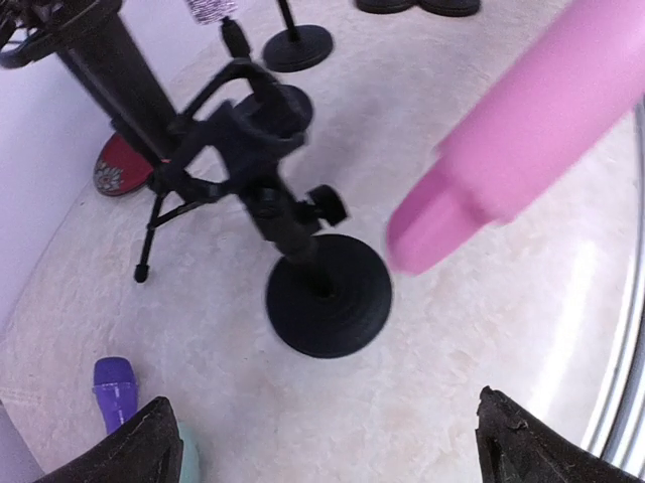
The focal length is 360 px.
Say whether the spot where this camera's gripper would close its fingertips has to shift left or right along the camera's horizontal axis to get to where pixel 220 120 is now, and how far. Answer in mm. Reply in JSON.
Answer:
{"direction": "left", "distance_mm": 34}

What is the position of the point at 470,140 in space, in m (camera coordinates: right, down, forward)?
(0.038, -0.026, 0.085)

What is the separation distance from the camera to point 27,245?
407 millimetres

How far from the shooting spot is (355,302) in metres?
0.30

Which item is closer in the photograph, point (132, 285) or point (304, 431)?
point (304, 431)

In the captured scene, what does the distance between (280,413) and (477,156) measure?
27.4cm

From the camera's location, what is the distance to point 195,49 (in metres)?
0.55

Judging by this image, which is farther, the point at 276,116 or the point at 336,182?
the point at 336,182

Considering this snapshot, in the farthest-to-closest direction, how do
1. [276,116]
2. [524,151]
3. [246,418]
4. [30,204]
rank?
[30,204] > [246,418] > [276,116] > [524,151]

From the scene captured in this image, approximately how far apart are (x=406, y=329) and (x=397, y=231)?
208 mm

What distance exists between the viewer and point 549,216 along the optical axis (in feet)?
1.01

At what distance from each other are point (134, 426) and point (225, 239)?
30.8 centimetres

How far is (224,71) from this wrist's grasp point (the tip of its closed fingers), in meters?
0.12

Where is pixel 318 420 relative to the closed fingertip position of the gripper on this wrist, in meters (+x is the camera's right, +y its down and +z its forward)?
(-0.005, 0.100, 0.182)

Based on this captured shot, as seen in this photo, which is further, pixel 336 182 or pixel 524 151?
pixel 336 182

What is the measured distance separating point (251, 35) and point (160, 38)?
6.30 inches

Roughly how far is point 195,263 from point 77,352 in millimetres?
200

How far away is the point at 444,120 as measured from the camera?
38.2 cm

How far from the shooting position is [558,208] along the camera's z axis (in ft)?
1.01

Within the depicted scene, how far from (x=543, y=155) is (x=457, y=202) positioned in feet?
0.09

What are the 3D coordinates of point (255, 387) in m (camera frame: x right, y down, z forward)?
(-0.061, 0.131, 0.298)

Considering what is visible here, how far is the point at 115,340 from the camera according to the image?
0.35 meters

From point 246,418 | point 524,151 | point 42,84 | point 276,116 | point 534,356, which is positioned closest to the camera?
point 524,151

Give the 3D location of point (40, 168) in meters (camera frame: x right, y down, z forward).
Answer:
(-0.402, -0.105, 0.388)

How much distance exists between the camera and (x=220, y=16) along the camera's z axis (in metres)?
0.24

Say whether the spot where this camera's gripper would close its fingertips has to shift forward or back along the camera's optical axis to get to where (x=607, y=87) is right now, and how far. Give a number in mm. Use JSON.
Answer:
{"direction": "back", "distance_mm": 34}

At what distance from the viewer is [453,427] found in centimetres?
25.1
